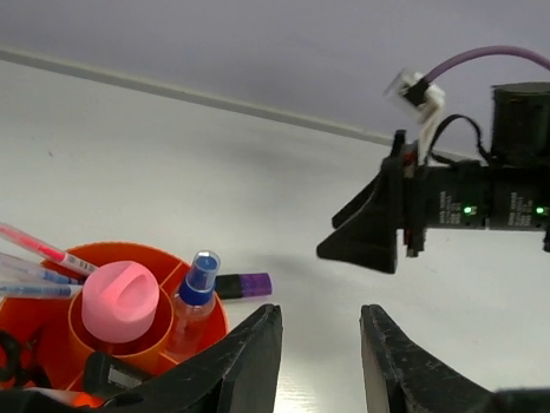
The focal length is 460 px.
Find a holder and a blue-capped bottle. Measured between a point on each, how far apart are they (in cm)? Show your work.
Holder: at (52, 322), depth ≈ 31.6 cm
Blue-capped bottle: at (194, 302), depth ≈ 32.3 cm
Difference across the image ≈ 9.7 cm
Depth difference = 32.3 − 31.6 = 0.7 cm
Distance = √(difference across the image² + depth difference²) = √(9.7² + 0.7²) = 9.7 cm
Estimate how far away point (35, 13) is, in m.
0.54
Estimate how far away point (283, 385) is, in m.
0.44
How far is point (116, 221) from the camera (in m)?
0.47
